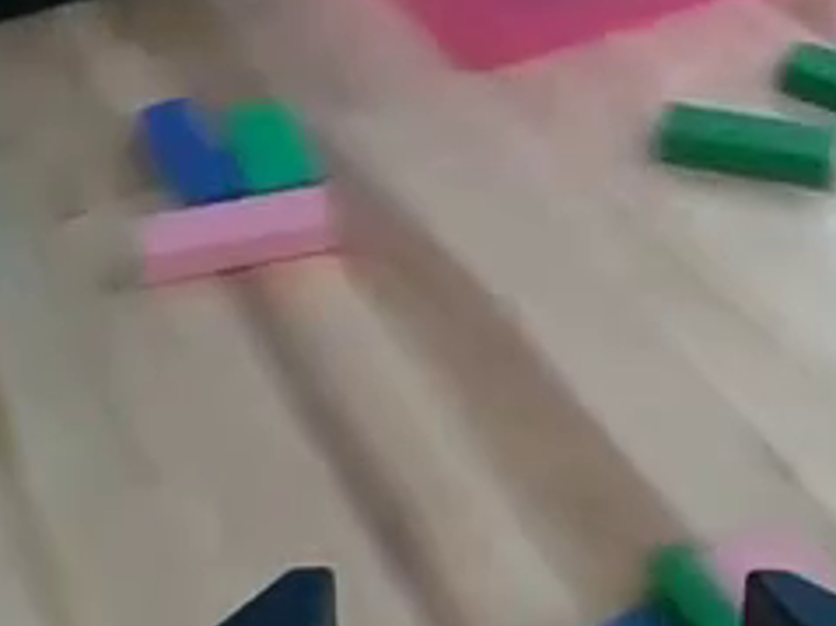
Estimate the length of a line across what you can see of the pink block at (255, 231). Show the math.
True size: about 7.1 cm
Opposite edges: (143, 252), (328, 218)
Apparent size = sqrt((328 - 143)^2 + (252 - 218)^2) = 188 px
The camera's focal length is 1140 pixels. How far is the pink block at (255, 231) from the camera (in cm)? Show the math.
Distance = focal length * true size / apparent size = 1140 * 7.1 / 188 = 43.1 cm
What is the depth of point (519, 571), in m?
0.339
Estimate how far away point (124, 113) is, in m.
0.514
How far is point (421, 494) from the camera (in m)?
0.360
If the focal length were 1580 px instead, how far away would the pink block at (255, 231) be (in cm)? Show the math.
Distance = focal length * true size / apparent size = 1580 * 7.1 / 188 = 59.7 cm
